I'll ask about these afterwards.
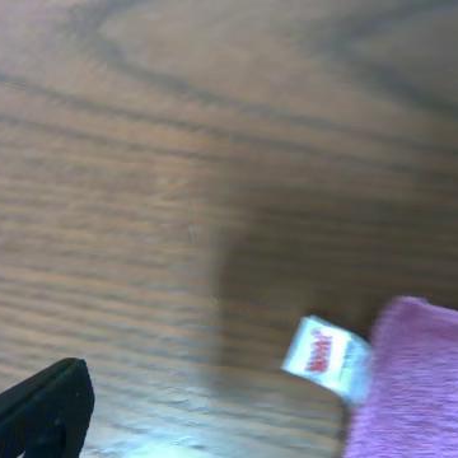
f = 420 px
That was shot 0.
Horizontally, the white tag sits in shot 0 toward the right.
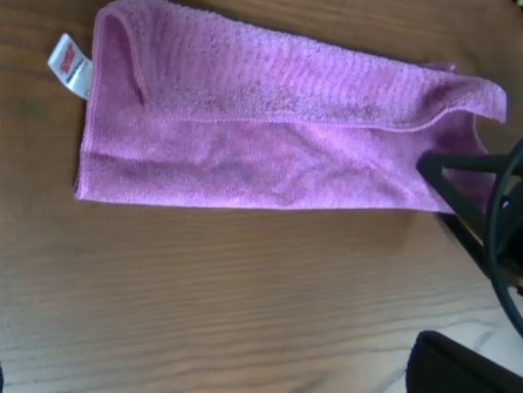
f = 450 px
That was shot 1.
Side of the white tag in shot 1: left.
